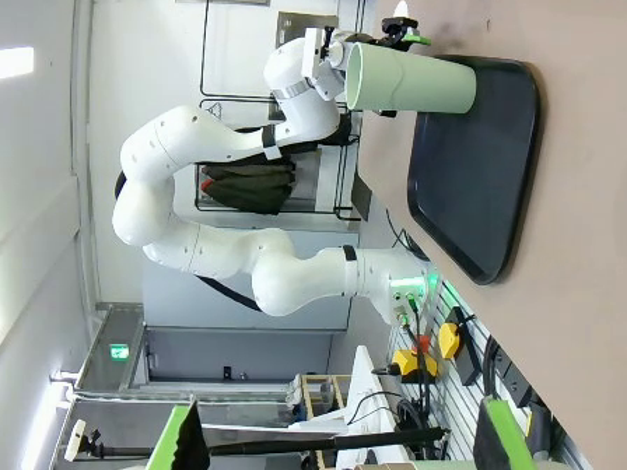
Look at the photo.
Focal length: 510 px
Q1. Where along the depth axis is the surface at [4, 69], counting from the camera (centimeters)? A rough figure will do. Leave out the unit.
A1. 246

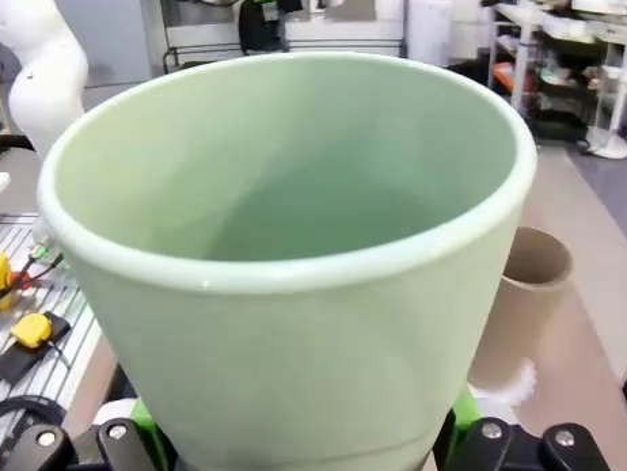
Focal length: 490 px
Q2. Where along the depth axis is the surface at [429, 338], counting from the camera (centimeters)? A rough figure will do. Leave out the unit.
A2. 7

